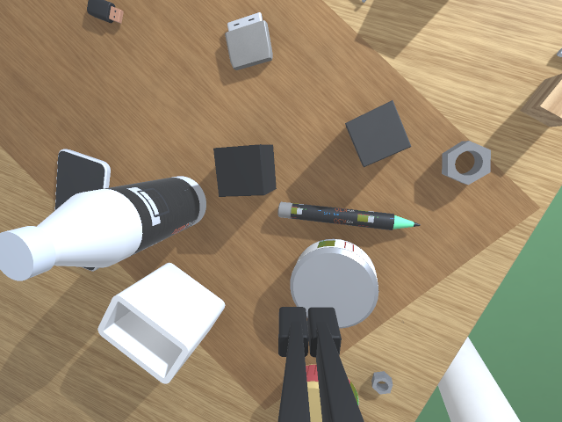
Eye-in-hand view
Between the plug at (248, 41) and the block at (378, 134), which is nearer the lens?
The block.

Between the nut at (477, 168) and the bin at (167, 313), which is nearer the lens?
The nut.

Between the bottle at (103, 227) and the point at (295, 201), which is nearer the lens?
The bottle at (103, 227).

Between the point at (232, 389) and the marker at (343, 216), which is nearer the lens?
The marker at (343, 216).

Between the can at (335, 280) and the point at (285, 289), which is nearer the lens?
The can at (335, 280).

Which one is more in the foreground, the point at (465, 168) or the point at (212, 361)?
The point at (465, 168).

Would you say the cube at (245, 170) lies more than 20 cm from where the camera is?
Yes.

